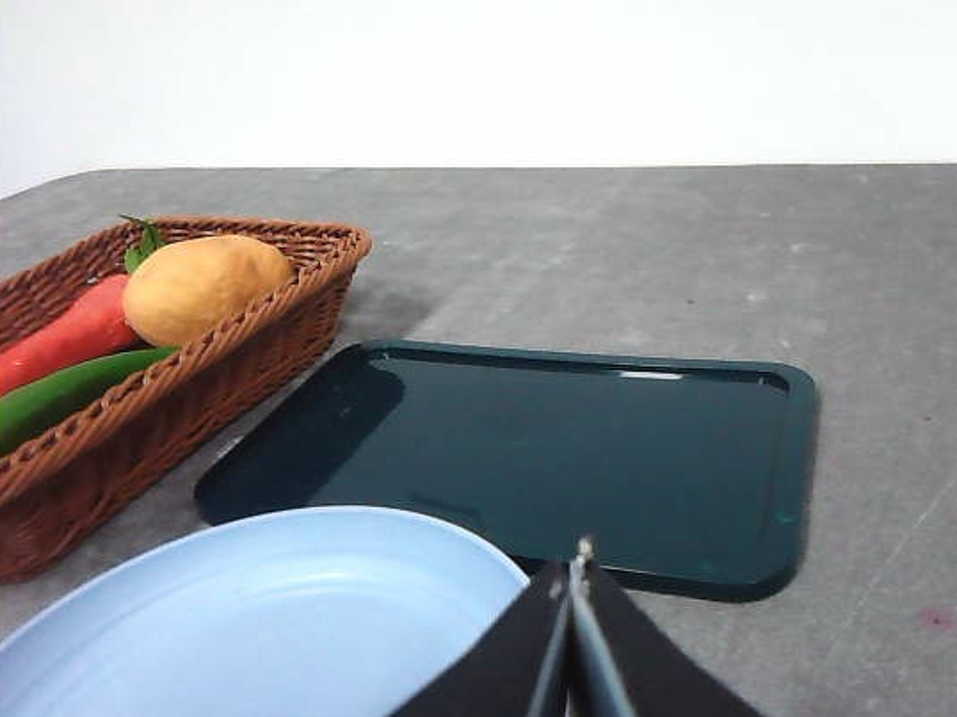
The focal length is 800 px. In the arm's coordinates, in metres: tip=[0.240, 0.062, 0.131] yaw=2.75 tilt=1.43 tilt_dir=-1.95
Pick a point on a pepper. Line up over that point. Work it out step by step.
Pepper: pixel (70, 390)
Spot straight below the gripper: below the picture
Offset right in the picture ≈ -0.245 m
Offset up in the picture ≈ 0.242 m
Picture right, in the arm's axes = (cos(yaw), sin(yaw)) = (cos(2.75), sin(2.75)) = (-0.924, 0.382)
Picture up, in the arm's axes = (-sin(yaw), cos(yaw)) = (-0.382, -0.924)
Move = offset right × picture right + offset up × picture up = -0.245 × (-0.924, 0.382) + 0.242 × (-0.382, -0.924) = (0.134, -0.317) m
New position = tip + move = (0.240, 0.062) + (0.134, -0.317) = (0.374, -0.255) m
Length of the move = √(0.134² + (-0.317)²) = 0.344 m
Lined up to begin with (within 0.02 m)? 0.344 ≥ 0.02, so no
